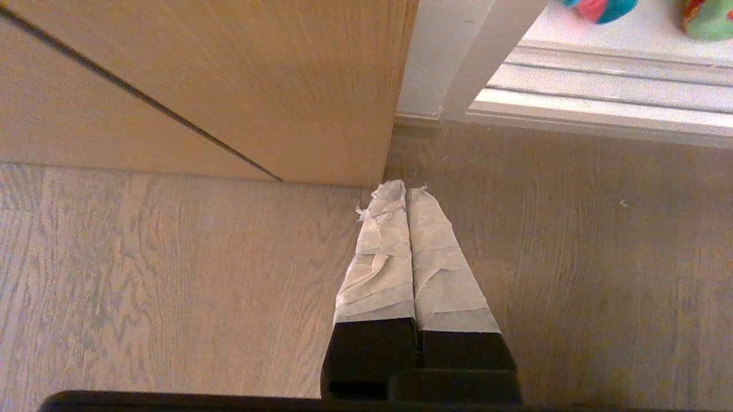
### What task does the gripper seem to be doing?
The task isn't clear, but the empty gripper is pointing down near the edge of a wooden cabinet or panel.

### Find the depth of the spot at (551, 271). [centimetres] A rough figure will do. Digits only.
59

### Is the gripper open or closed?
The gripper is closed, with its two fingers together.

### Which is nearest the camera out of the spot at (229, 86) and the spot at (522, 330)?
spot at (229, 86)

### Estimate how far from the lens the spot at (9, 263) is. [centimetres] A rough figure will do. Digits only.
59

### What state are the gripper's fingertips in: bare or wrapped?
Wrapped in pale tape, frayed at the tips

### Estimate the distance from the camera to the spot at (262, 76). [centimetres] A rough figure will do. Digits only.
18

